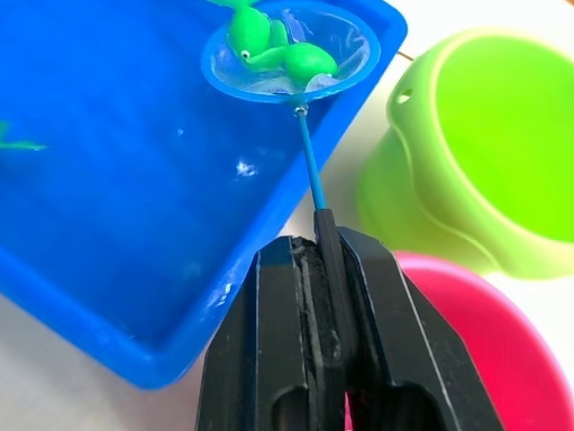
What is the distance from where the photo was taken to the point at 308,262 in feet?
0.255

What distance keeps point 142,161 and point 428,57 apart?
0.463 ft

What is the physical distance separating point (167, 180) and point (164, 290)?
55mm

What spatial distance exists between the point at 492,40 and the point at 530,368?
0.141 m

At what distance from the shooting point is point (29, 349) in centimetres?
17.8

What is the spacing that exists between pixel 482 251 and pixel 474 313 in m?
0.024

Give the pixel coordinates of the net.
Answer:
(292, 52)

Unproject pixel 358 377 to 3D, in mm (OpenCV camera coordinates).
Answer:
(10, 23, 63)

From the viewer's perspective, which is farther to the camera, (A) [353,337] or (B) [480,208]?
(B) [480,208]

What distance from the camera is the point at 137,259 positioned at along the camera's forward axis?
0.653ft

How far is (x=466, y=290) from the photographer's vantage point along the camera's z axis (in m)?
0.160

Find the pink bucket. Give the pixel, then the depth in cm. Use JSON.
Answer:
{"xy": [527, 402], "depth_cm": 16.1}

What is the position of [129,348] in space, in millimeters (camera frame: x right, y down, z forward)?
(-53, 45, 146)

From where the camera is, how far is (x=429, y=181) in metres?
0.166

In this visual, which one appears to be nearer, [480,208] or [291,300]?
[291,300]

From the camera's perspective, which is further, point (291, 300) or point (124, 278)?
point (124, 278)

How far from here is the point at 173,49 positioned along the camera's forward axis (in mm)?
241

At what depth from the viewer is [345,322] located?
0.066 m

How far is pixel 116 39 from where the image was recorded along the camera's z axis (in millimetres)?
235

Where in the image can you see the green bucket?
(510,155)
